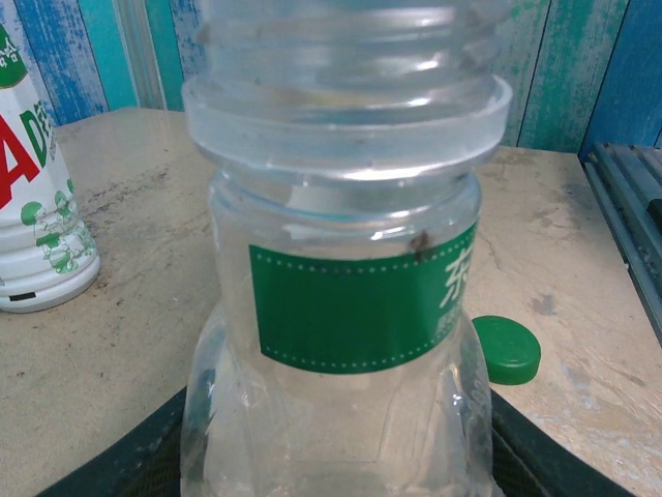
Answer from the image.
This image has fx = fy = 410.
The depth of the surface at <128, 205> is 0.368 m.
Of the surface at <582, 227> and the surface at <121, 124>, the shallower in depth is the surface at <582, 227>.
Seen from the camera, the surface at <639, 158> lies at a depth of 0.484 m.
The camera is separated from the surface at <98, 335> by 0.226 m.
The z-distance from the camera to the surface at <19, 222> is 0.214 m.
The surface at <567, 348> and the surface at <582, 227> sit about 0.160 m from each other.
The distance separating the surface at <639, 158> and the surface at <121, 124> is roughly 0.706 m.
